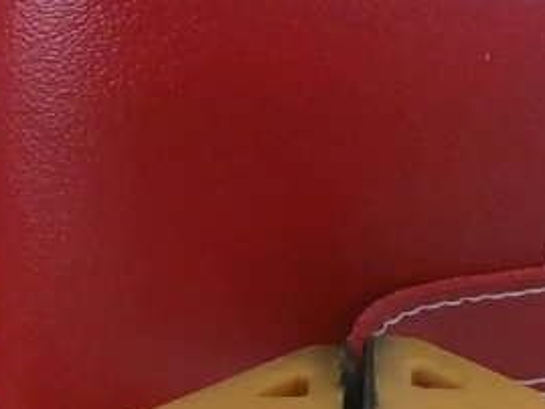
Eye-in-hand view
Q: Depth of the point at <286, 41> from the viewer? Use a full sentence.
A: The point at <286, 41> has a depth from the camera of 0.077 m.
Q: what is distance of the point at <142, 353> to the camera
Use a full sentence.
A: The range from the camera to the point at <142, 353> is 0.099 m.
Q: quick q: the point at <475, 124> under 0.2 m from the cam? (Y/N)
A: Y.
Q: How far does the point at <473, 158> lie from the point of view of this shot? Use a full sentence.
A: The distance between the lens and the point at <473, 158> is 0.087 m.
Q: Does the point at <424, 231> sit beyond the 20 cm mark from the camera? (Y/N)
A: N.
